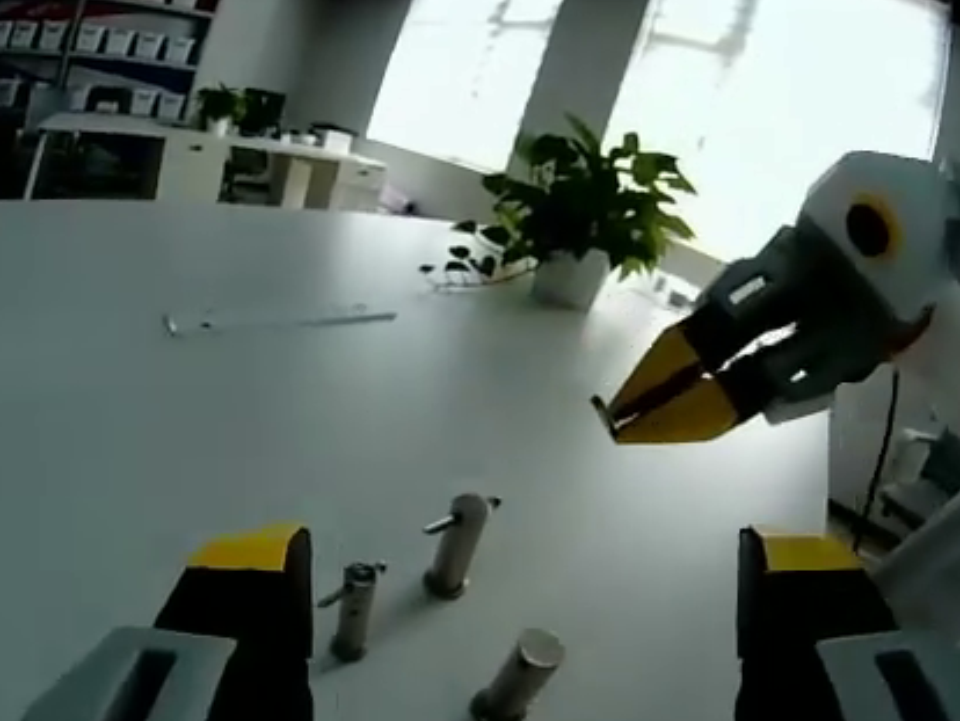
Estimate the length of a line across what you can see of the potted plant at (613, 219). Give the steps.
Real size ≈ 36.9 cm
Opposite edges: (494, 195), (692, 235)
Size in the image = √((692 - 494)² + (235 - 195)²) = 202 px
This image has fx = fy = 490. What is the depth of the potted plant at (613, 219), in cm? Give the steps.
Distance = focal length · real size / size in the image = 490 · 36.9 / 202 = 89.5 cm
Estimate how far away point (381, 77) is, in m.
4.075
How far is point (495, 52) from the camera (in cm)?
327.4
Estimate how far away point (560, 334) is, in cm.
76.9
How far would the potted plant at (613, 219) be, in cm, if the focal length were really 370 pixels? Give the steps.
Distance = focal length · real size / size in the image = 370 · 36.9 / 202 = 67.6 cm
